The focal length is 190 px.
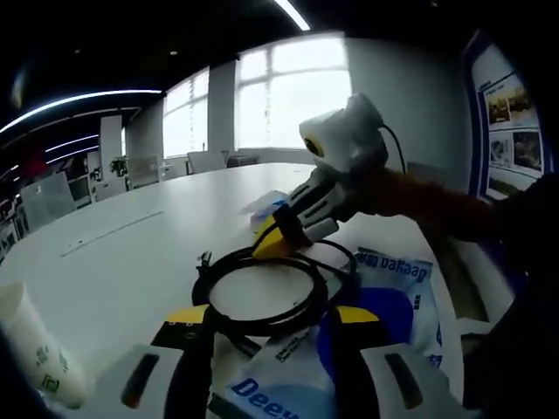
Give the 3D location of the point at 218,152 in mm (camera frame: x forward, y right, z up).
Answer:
(1857, -631, 765)

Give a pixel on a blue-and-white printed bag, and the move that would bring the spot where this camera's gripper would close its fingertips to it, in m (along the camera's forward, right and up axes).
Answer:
[393, 301], offset (0.006, 0.107, -0.021)

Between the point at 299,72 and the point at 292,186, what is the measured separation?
2291mm

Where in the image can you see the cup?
[30, 349]

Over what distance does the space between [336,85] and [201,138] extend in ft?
8.478

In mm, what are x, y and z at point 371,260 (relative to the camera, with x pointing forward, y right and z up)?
(186, 107, -43)

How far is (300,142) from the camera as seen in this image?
2.282 m

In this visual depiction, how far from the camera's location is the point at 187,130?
10.616ft

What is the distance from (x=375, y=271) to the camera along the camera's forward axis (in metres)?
0.175

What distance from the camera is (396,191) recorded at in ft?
0.560

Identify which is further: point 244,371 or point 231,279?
point 231,279

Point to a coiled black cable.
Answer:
(210, 301)

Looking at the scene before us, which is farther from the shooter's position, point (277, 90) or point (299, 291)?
point (277, 90)

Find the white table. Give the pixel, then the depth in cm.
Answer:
[131,253], 22.1 cm

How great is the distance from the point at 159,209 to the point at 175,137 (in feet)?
13.662

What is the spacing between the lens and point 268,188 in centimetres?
60.8

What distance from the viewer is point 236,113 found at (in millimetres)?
2531

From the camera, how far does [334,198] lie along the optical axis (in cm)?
18.2

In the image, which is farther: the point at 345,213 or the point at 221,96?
the point at 221,96

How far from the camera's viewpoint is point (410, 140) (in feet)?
4.957

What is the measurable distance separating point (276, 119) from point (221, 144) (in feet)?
3.567
